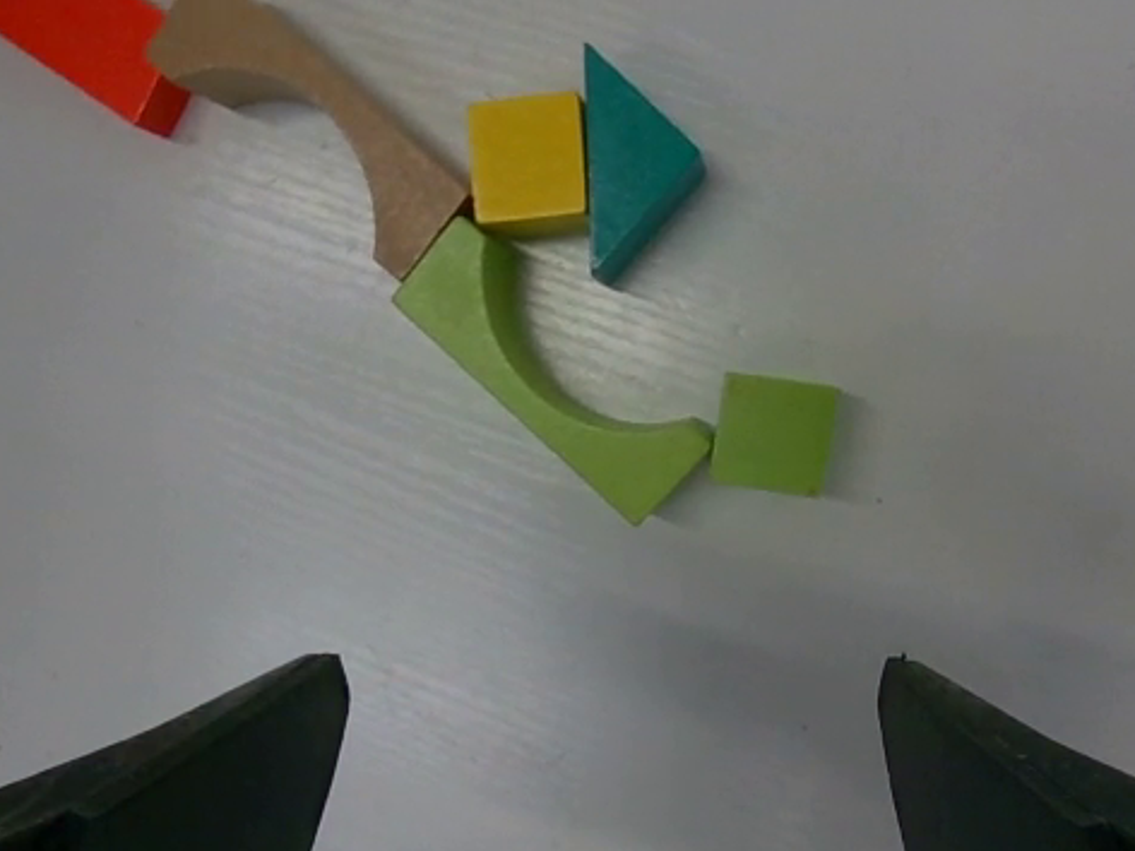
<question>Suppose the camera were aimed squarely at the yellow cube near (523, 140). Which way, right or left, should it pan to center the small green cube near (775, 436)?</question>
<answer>Right.</answer>
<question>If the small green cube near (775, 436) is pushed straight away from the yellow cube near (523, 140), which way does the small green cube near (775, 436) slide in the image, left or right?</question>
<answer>Right.</answer>
